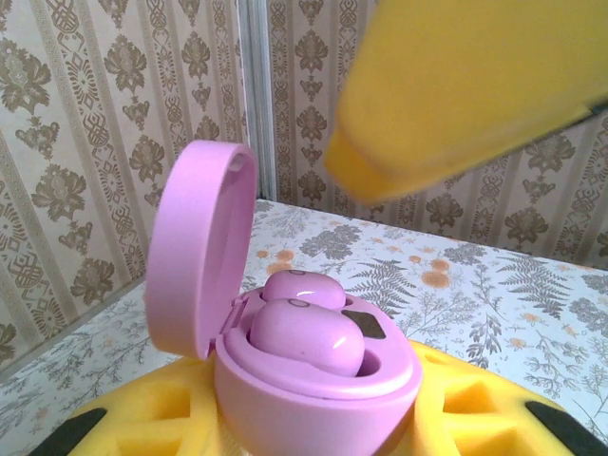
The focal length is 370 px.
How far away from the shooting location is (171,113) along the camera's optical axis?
1.943 feet

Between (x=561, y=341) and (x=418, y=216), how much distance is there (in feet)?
1.133

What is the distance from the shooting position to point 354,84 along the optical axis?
0.172 feet

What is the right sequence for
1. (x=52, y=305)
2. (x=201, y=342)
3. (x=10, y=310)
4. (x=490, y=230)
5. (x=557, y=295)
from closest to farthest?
(x=201, y=342)
(x=10, y=310)
(x=52, y=305)
(x=557, y=295)
(x=490, y=230)

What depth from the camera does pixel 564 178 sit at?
59.2cm

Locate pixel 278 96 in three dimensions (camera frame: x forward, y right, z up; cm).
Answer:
(75.8, -5.8, 27.1)

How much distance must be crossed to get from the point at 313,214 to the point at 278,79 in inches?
11.00

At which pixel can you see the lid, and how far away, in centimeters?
(195, 247), 5.0 centimeters

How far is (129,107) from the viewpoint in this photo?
523mm

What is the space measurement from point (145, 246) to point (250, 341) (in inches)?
23.29

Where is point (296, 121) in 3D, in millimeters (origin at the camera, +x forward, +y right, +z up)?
(766, -21, 222)

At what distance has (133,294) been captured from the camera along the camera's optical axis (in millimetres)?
530

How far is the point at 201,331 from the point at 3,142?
18.35 inches

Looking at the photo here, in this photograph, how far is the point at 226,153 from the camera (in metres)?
0.061

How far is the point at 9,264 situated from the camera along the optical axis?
1.387 ft

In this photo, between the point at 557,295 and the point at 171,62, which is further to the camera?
the point at 171,62

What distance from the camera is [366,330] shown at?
3.04 inches

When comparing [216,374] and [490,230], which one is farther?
[490,230]
